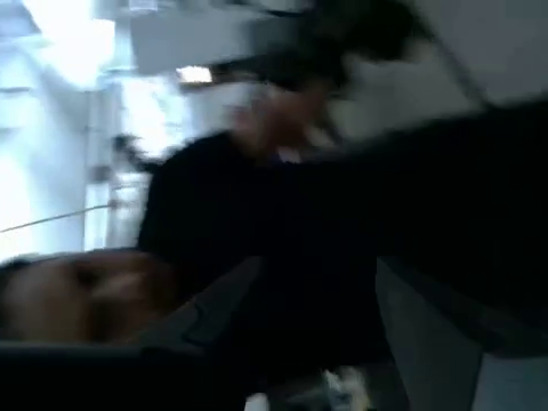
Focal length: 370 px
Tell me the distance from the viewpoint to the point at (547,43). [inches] Approximately 37.9 inches.
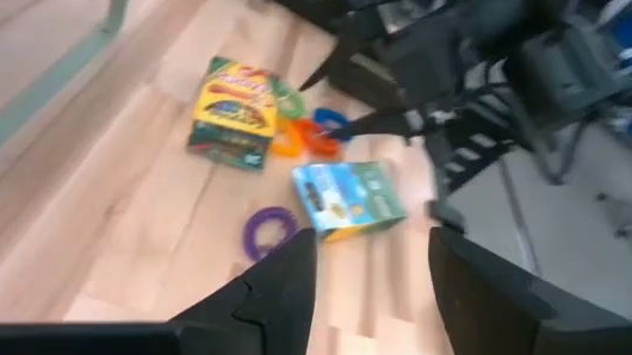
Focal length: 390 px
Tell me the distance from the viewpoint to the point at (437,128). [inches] Approximately 12.8 inches.
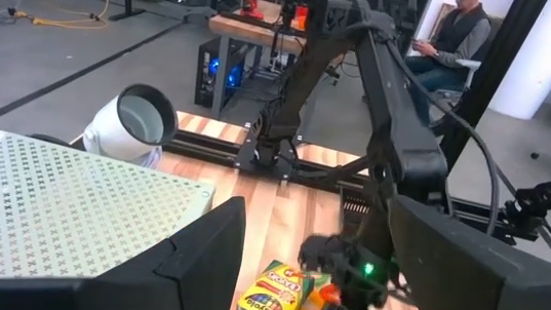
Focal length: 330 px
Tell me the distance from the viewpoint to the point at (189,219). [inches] Approximately 16.4 inches.
